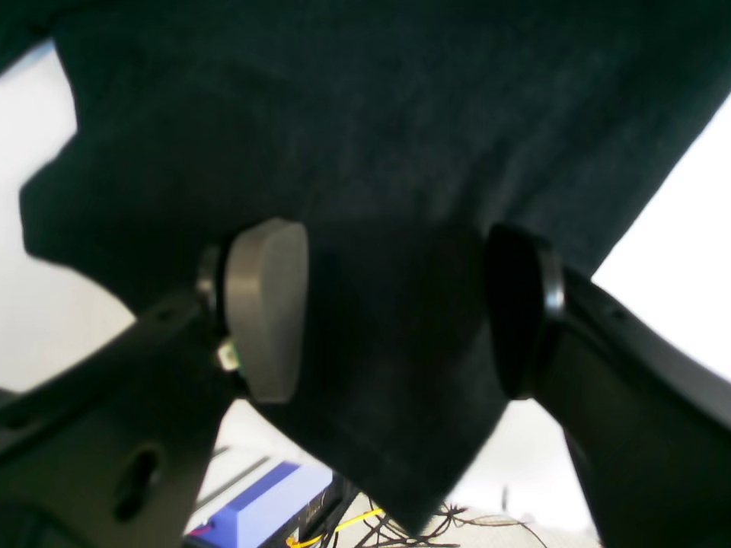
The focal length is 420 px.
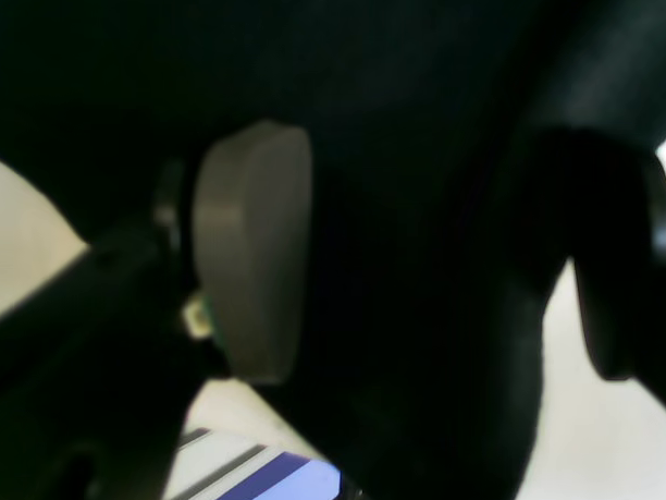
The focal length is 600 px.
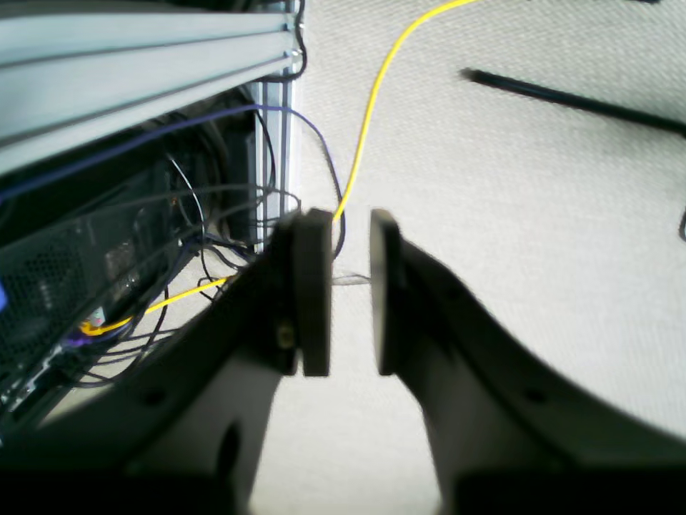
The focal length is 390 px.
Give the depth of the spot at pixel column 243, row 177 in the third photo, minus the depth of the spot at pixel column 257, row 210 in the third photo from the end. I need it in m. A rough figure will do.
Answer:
0.51m
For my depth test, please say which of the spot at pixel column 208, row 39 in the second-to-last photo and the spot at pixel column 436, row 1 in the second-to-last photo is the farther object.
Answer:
The spot at pixel column 208, row 39 in the second-to-last photo
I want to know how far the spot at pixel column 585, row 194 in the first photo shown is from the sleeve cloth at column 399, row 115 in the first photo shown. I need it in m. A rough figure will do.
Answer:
~0.06m
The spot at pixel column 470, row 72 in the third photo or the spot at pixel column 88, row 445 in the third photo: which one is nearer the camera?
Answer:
The spot at pixel column 88, row 445 in the third photo
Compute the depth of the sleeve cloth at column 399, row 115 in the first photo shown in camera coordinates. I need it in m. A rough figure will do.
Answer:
~0.12m
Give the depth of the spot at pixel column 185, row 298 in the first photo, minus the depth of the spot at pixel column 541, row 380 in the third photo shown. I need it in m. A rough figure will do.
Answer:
0.03m
